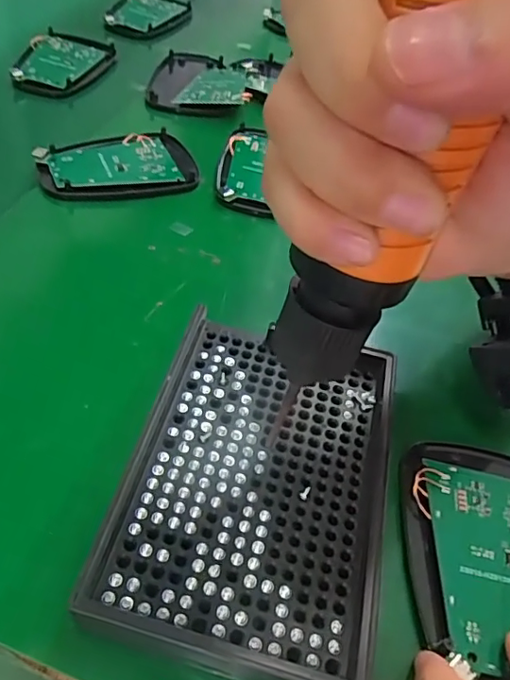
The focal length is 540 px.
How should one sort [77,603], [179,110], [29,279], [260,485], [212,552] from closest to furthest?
[77,603]
[212,552]
[260,485]
[29,279]
[179,110]

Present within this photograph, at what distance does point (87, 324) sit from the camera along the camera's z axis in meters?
0.26

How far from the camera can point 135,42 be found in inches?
19.70

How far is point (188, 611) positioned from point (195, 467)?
0.05m

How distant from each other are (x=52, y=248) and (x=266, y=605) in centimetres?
21.7

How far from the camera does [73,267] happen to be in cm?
28.3

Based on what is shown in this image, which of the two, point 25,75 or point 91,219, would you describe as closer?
point 91,219

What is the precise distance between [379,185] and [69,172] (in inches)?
10.44

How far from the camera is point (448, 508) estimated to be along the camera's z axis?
209 millimetres

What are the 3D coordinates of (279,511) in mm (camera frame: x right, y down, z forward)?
(9, 62, 190)

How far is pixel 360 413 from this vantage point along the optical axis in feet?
0.74

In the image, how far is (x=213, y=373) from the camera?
0.753 feet

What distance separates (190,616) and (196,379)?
0.313ft

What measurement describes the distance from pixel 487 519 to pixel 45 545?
0.17m

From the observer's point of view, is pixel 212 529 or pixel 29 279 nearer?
pixel 212 529

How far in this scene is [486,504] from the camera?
21.3 cm

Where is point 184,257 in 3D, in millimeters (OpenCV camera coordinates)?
(-39, -45, 301)

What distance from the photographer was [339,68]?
0.10 meters

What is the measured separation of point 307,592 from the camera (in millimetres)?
172

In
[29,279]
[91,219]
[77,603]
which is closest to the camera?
[77,603]

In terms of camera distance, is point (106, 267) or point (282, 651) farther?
point (106, 267)

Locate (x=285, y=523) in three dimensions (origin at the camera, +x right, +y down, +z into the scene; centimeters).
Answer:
(1.1, 6.5, 18.8)
